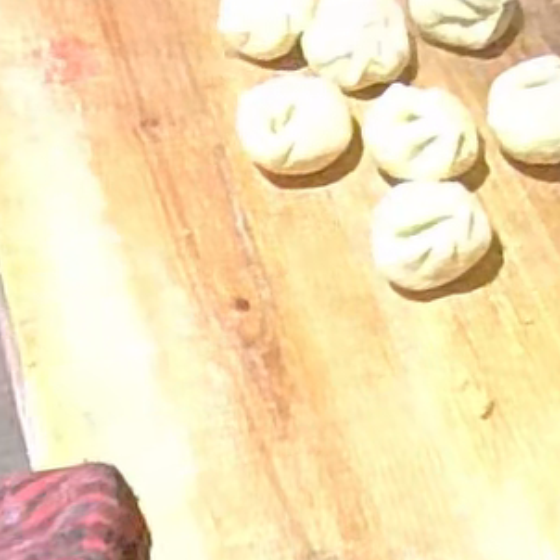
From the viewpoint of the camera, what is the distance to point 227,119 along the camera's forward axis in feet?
1.87

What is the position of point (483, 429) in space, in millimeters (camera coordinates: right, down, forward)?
(84, 62, 473)

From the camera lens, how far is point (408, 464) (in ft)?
1.54

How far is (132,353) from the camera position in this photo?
0.51 m

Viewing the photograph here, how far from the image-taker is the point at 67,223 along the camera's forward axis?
54.8 centimetres

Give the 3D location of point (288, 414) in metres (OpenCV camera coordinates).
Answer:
(0.004, 0.056, 0.487)

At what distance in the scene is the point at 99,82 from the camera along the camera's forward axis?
0.59 meters

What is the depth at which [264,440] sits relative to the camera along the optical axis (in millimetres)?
484

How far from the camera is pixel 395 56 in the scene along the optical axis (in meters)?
0.55

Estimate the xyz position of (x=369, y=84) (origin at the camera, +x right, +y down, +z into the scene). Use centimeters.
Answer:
(4.4, -9.6, 55.4)

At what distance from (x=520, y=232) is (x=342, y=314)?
0.09 meters

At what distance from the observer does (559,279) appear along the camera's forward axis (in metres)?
0.51

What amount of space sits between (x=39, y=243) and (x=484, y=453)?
227 mm

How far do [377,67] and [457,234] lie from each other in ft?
0.36

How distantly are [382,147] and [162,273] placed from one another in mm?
116

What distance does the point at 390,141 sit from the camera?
522mm

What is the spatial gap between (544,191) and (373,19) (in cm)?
11.9

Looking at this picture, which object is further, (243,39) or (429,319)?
(243,39)
